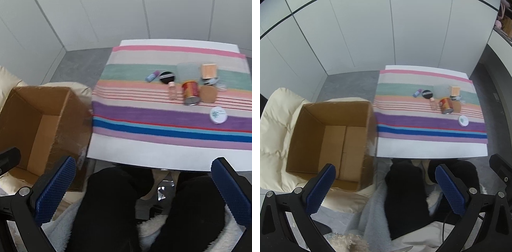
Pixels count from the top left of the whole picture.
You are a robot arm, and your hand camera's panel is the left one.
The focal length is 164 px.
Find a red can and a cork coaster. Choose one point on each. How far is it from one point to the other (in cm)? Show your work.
Red can: pixel (191, 93), depth ≈ 48.1 cm
Cork coaster: pixel (208, 94), depth ≈ 50.6 cm
Offset in the image plane ≈ 6.9 cm
Depth offset = 50.6 - 48.1 = 2.5 cm
Total distance = sqrt(offset in the image plane^2 + depth offset^2) = sqrt(6.9^2 + 2.5^2) = 7.3 cm
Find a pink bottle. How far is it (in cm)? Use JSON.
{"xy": [172, 91], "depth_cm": 54.0}
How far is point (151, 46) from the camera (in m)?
0.672
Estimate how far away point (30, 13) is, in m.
0.927
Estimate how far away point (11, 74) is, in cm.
55.6
